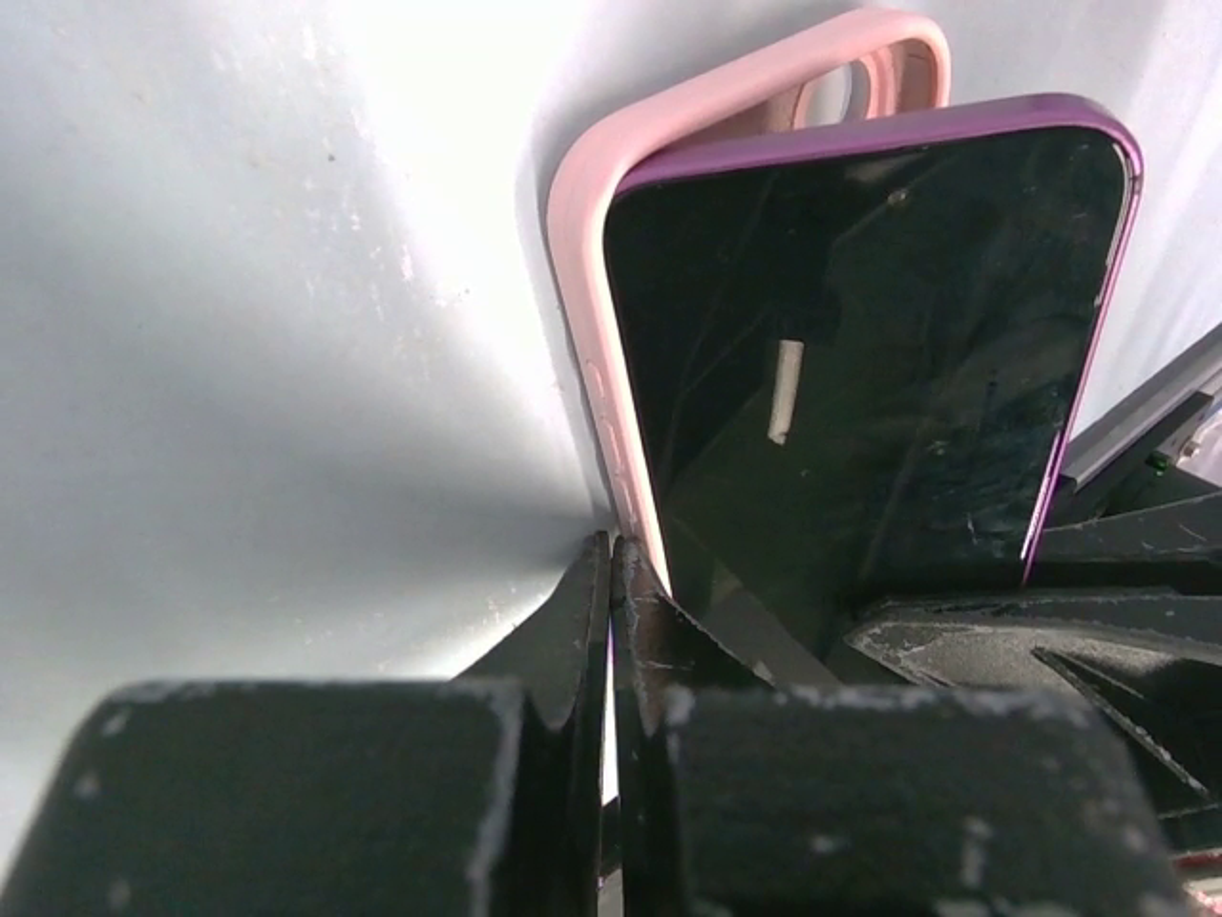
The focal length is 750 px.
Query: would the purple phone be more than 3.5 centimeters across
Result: Yep.
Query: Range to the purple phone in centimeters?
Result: 11
